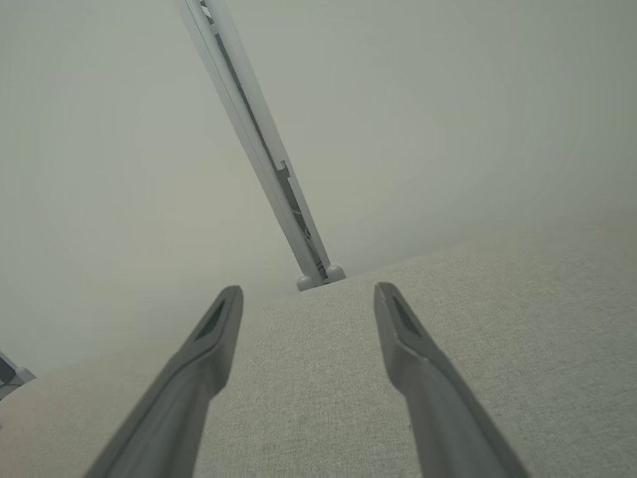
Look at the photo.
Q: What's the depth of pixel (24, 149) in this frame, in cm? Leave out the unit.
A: 65
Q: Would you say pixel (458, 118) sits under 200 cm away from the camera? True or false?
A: True
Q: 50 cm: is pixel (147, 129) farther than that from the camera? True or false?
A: True
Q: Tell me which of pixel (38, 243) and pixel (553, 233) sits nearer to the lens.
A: pixel (553, 233)
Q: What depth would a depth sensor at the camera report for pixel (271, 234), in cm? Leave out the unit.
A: 73
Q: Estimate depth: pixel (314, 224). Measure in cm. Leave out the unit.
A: 72
